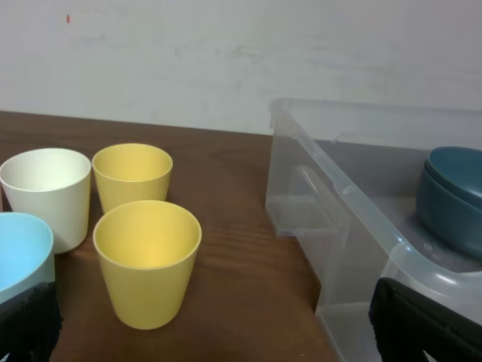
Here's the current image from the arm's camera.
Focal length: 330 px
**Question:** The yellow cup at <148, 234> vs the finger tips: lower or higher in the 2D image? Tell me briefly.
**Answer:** In the 2D image, the yellow cup at <148, 234> appears higher than the finger tips.

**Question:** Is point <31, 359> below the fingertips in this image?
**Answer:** Yes.

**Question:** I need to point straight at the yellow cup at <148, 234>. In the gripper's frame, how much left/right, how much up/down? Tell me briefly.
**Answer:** You'd move 5.1 cm left and 8.8 cm down.

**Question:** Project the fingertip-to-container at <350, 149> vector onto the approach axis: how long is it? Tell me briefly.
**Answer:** Roughly 31.5 cm ahead of the tips.

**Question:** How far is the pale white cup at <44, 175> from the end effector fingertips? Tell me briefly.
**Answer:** Close to 28.5 cm.

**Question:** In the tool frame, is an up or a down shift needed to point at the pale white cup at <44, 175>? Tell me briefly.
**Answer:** Move down.

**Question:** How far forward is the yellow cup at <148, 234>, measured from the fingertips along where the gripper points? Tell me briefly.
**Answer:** Close to 15.5 cm.

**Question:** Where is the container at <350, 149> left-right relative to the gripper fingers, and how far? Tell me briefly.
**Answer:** Looks like 17.8 cm right.

